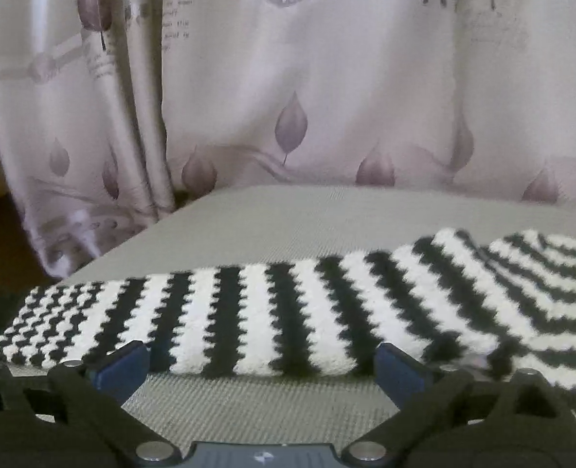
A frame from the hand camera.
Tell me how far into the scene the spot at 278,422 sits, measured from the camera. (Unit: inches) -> 6.3
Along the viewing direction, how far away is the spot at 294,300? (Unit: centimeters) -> 25.0
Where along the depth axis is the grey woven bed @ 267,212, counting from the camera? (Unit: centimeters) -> 45.6
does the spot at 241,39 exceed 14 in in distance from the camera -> yes
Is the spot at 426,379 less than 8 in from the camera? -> yes
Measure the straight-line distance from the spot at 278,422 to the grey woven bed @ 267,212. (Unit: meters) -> 0.319
